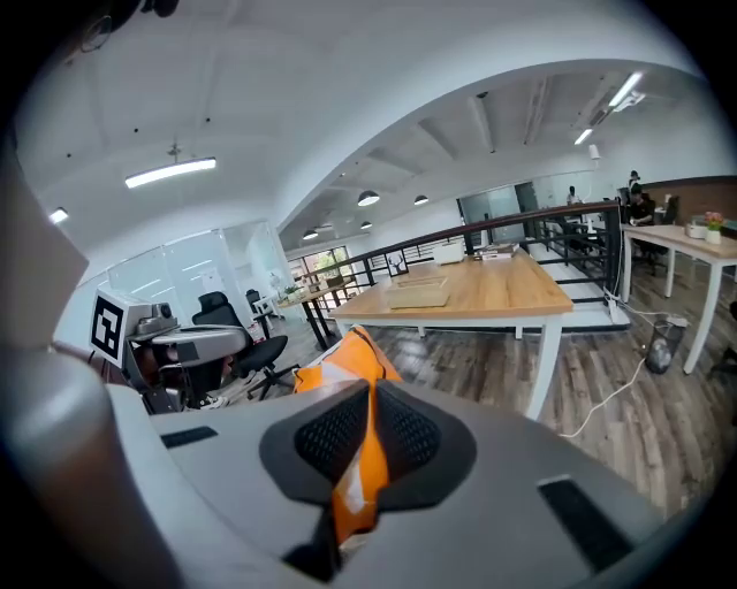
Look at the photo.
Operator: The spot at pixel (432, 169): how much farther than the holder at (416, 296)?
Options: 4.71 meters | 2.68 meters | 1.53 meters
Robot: 4.71 meters
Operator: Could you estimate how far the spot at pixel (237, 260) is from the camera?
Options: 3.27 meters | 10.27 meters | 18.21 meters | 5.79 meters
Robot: 3.27 meters
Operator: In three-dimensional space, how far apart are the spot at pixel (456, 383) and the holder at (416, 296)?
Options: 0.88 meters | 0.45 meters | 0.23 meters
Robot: 0.88 meters
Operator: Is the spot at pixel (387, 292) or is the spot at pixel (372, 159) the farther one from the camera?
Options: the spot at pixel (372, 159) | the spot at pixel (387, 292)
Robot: the spot at pixel (372, 159)
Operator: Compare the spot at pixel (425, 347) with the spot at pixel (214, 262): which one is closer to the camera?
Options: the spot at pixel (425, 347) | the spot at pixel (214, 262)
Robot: the spot at pixel (425, 347)
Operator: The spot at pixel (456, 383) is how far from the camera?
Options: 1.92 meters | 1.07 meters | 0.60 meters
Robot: 1.07 meters
